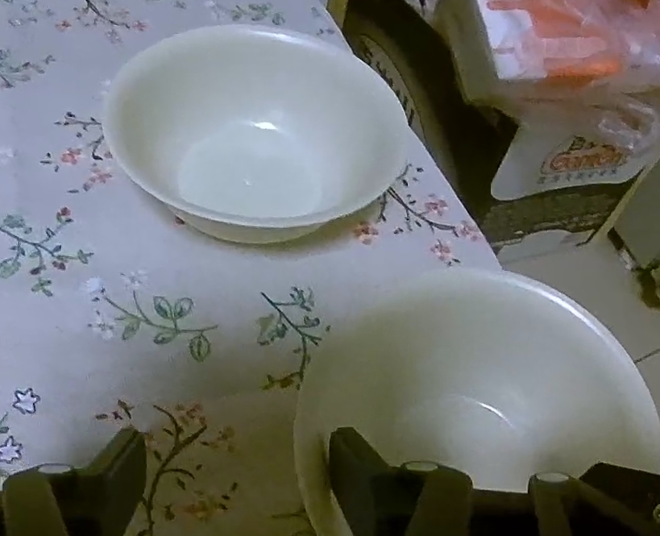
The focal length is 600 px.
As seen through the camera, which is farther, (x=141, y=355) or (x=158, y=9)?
(x=158, y=9)

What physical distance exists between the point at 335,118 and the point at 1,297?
0.156 m

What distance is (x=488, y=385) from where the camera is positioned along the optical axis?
198 mm

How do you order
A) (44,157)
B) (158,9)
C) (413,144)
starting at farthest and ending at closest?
(158,9) → (413,144) → (44,157)

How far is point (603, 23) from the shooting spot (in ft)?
1.270

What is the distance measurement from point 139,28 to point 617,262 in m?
0.665

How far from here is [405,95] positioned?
2.018 feet

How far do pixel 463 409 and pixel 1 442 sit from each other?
15.6 centimetres

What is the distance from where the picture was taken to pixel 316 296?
0.226m

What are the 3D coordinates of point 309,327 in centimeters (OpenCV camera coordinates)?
(-0.8, 2.2, 21.7)

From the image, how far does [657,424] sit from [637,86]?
1.120ft

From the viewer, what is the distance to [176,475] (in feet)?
0.573

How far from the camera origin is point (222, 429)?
0.613 feet

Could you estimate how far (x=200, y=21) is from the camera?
326 millimetres

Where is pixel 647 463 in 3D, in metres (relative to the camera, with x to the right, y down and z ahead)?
(0.100, 0.057, 0.159)

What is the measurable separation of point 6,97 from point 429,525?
11.05 inches

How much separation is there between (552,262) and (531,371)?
1.839 feet

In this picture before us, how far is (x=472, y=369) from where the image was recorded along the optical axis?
0.197 meters

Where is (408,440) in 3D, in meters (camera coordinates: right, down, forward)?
(0.027, 0.056, 0.191)

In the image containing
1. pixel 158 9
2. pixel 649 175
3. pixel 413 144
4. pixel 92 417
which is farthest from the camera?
pixel 649 175

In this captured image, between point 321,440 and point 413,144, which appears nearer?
point 321,440

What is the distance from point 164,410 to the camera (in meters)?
0.187
